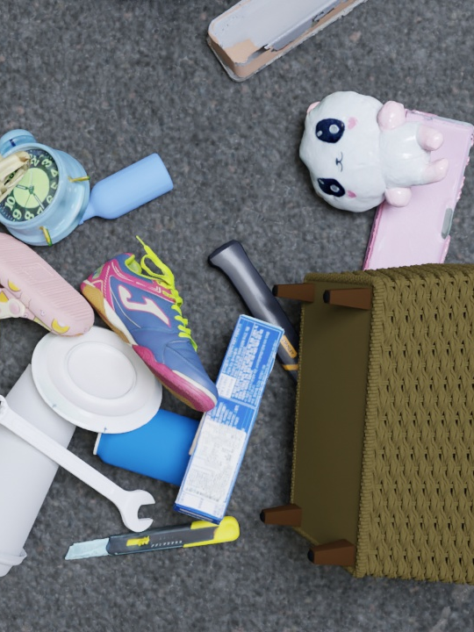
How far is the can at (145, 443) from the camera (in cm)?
94.1
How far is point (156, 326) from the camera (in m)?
0.848
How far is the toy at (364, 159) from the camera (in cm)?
90.7
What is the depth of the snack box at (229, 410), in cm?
88.7
